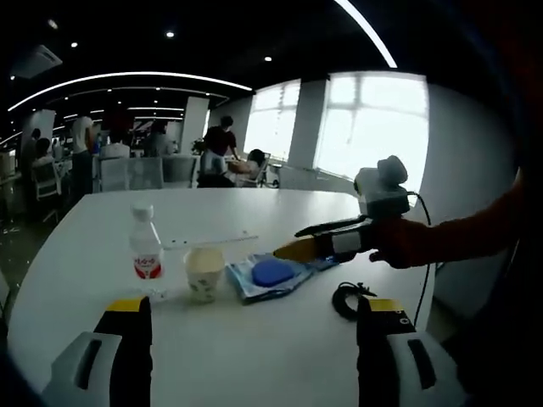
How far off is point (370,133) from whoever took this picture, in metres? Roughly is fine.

~1.94 metres

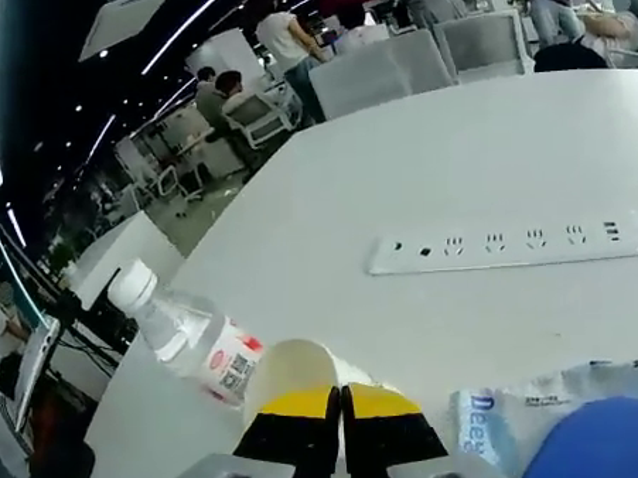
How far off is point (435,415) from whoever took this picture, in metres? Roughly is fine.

~0.17 metres

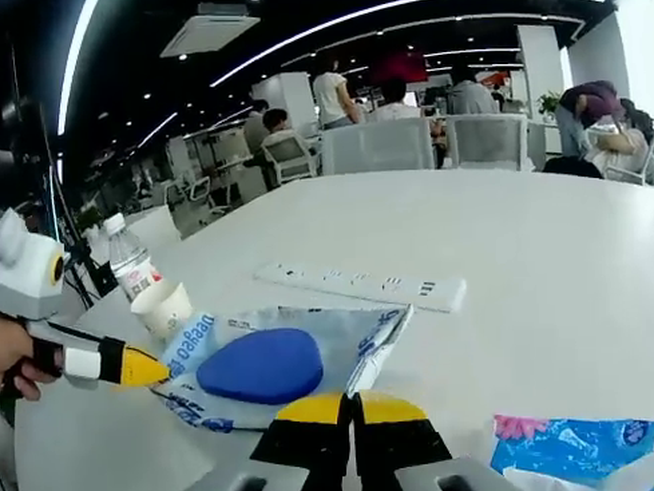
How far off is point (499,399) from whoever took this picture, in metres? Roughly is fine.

~0.16 metres

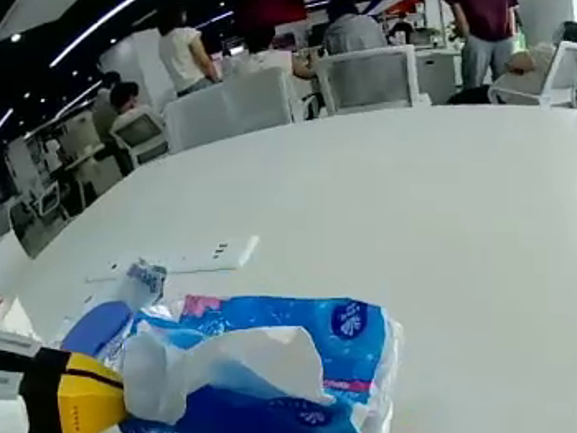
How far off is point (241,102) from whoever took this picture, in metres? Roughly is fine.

~1.16 metres

